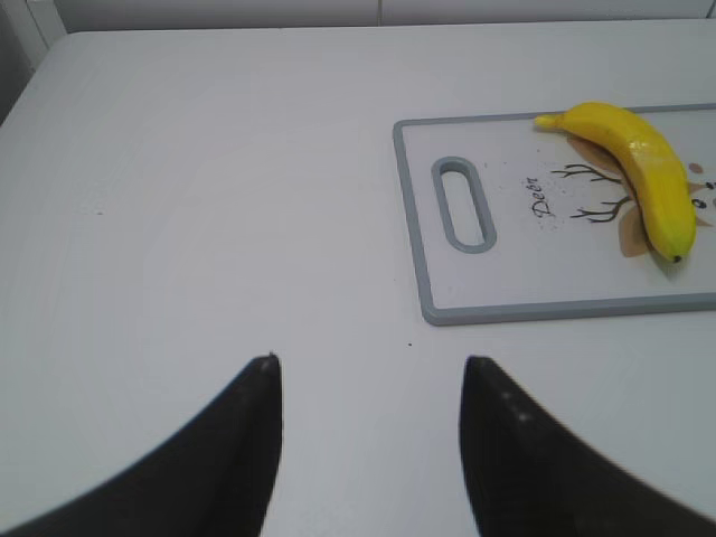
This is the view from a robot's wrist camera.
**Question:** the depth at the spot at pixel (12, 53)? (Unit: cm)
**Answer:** 64.7

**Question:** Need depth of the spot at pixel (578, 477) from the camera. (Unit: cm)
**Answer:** 7.4

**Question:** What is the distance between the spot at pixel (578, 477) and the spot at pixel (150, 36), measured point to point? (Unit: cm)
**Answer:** 70.0

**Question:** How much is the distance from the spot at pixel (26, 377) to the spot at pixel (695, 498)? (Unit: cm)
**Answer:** 42.1

